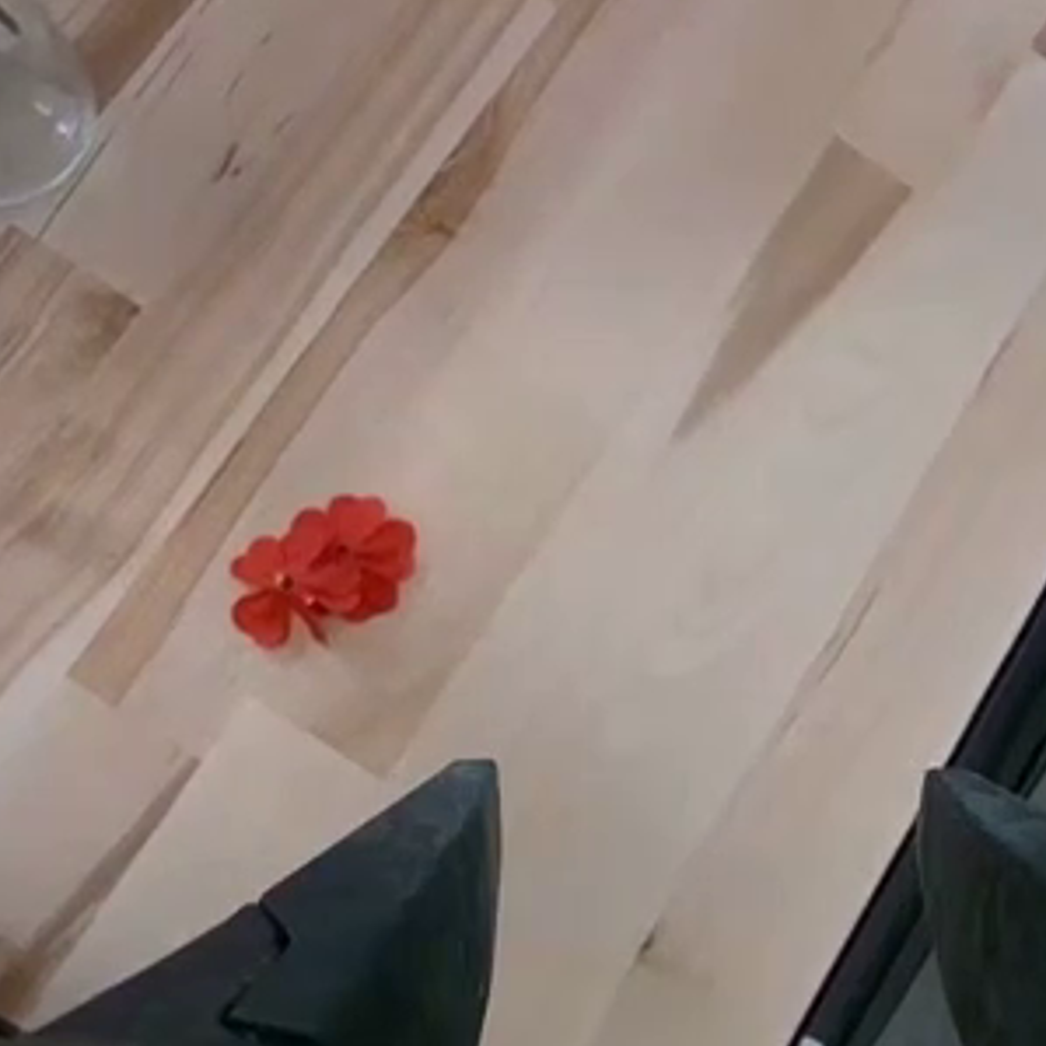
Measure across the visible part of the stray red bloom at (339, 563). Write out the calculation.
Real size: about 5.3 cm
Opposite edges: (235, 606), (413, 533)
Size in pixels = sqrt((413 - 235)^2 + (606 - 533)^2) = 192 px
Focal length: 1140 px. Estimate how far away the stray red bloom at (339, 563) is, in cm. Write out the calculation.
Distance = focal length * real size / size in pixels = 1140 * 5.3 / 192 = 31.5 cm
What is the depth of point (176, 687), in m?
0.314
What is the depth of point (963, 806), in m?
0.098
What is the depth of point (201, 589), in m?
0.318
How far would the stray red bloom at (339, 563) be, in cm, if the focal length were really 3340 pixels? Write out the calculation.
Distance = focal length * real size / size in pixels = 3340 * 5.3 / 192 = 92.2 cm
